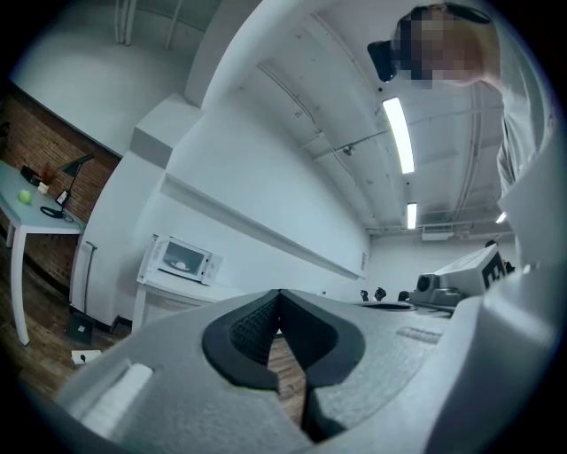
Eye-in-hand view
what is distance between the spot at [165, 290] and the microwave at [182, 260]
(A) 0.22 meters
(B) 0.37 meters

B

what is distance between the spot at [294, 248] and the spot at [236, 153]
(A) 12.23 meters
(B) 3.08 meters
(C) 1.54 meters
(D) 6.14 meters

C

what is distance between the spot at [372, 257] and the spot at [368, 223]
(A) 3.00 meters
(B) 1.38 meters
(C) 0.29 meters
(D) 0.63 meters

B

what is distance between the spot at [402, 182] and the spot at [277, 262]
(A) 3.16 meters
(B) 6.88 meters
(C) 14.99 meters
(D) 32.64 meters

A

